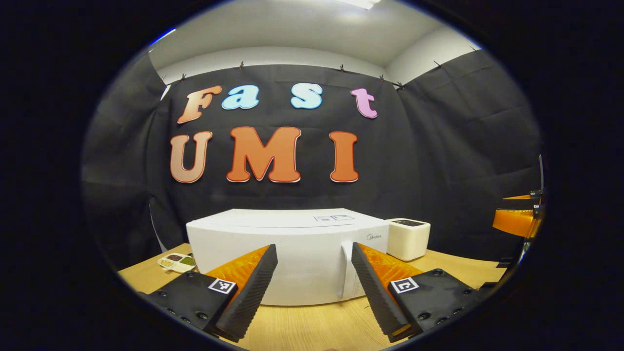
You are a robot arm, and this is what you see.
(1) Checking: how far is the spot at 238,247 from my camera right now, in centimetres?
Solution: ~24.0 cm.
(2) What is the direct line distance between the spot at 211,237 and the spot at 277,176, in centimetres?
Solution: ~51.5 cm.
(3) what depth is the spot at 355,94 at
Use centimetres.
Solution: ~89.7 cm.
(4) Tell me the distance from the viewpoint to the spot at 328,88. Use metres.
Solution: ~0.878 m.
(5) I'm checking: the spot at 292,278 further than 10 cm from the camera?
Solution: Yes.
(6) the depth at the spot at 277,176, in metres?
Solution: ~0.732 m.
